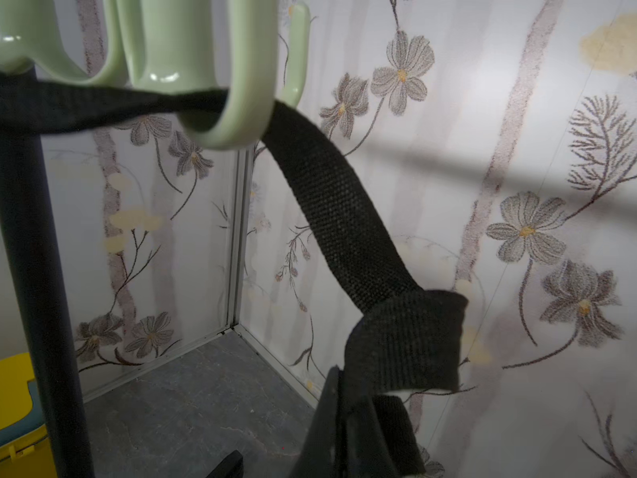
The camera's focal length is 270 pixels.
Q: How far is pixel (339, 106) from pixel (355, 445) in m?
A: 0.533 m
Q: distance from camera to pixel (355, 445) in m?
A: 0.064 m
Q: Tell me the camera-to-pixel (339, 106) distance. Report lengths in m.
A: 0.513 m
